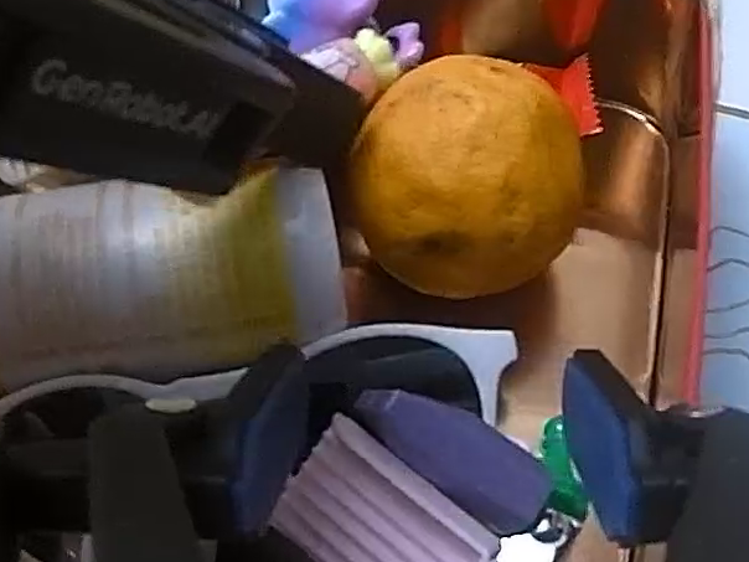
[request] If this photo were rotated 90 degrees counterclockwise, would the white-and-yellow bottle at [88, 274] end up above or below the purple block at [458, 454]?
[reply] below
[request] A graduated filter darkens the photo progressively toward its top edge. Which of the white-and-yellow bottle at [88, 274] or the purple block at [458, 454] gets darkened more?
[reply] the white-and-yellow bottle
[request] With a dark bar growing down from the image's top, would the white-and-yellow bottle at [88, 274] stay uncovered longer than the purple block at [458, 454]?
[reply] no
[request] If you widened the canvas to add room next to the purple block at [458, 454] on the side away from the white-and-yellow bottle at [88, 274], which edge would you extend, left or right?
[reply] right
